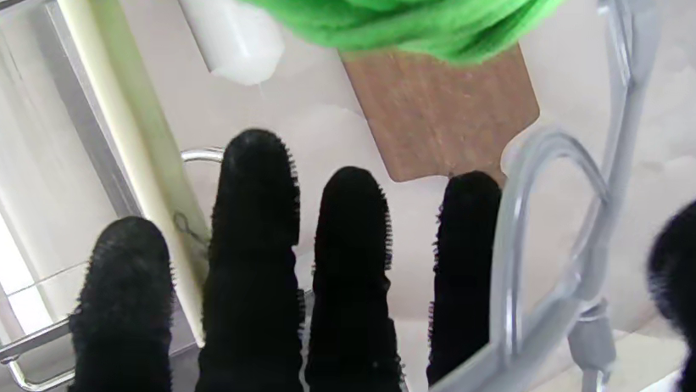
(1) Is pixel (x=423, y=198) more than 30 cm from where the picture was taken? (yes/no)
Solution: Yes
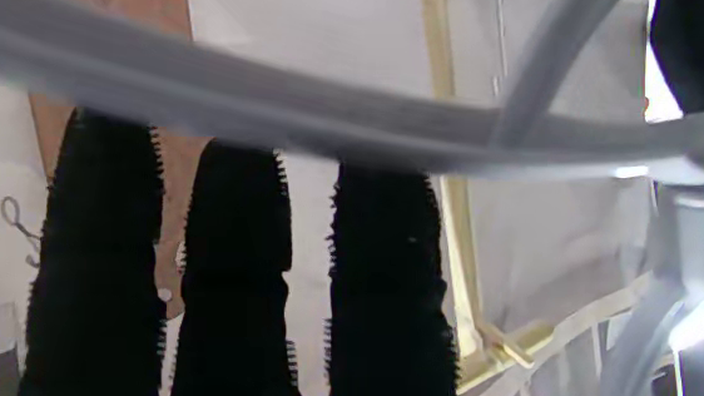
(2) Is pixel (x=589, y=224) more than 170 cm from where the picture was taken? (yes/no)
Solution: No
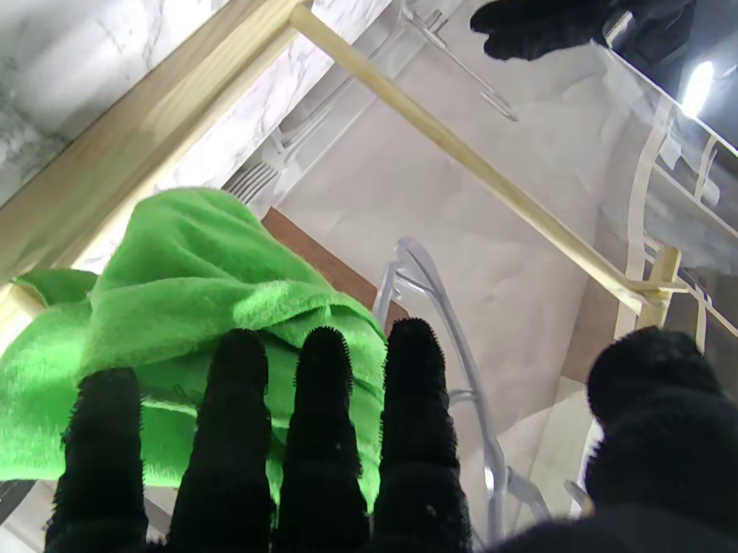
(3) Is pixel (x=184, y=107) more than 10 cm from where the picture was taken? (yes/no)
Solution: Yes
